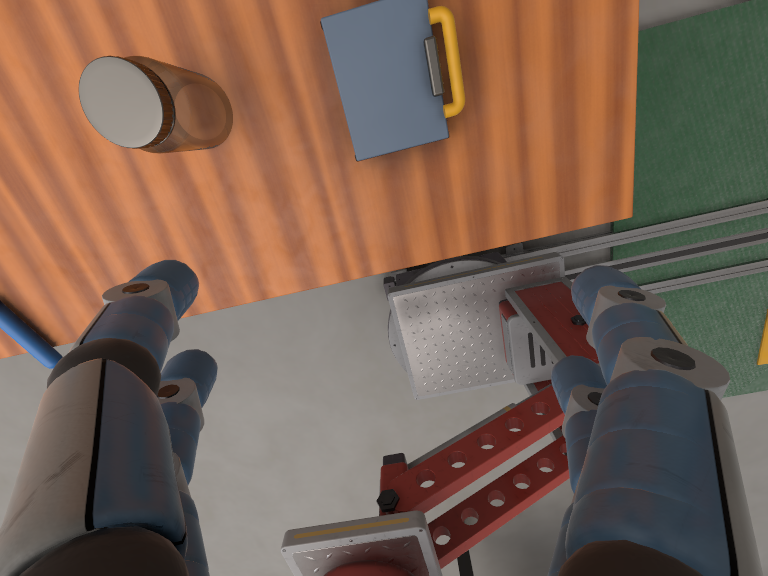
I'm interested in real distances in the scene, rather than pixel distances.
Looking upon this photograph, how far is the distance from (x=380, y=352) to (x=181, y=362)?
1.336m

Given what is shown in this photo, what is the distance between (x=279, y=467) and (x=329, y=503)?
33.5cm

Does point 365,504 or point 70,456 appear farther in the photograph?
point 365,504

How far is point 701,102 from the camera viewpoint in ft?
3.476

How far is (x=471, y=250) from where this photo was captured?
1.511 ft

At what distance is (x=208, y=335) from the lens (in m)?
1.421

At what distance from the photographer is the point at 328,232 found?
17.83 inches

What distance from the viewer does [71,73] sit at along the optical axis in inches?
15.18

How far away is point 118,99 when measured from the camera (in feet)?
0.916

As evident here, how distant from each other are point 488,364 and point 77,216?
1037 millimetres

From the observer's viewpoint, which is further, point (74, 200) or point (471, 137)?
point (74, 200)

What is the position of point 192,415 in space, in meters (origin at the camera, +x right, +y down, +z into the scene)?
(-0.060, 0.040, 0.113)

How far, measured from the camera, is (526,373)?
996mm

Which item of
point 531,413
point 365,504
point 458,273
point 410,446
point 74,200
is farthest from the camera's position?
point 365,504

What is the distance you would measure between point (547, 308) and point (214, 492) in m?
1.811

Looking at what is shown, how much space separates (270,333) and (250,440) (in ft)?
1.928

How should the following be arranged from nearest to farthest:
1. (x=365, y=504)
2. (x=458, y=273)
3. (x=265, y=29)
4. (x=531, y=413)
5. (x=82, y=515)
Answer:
(x=82, y=515) → (x=265, y=29) → (x=531, y=413) → (x=458, y=273) → (x=365, y=504)

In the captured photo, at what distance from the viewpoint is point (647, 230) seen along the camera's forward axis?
1.198 meters

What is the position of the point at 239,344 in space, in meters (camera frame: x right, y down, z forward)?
(-0.578, 0.226, 1.436)

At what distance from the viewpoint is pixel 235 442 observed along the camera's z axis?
164.7 centimetres

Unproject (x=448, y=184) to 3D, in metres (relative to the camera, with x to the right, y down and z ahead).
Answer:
(0.077, -0.123, 0.428)

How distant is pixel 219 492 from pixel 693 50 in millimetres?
2501
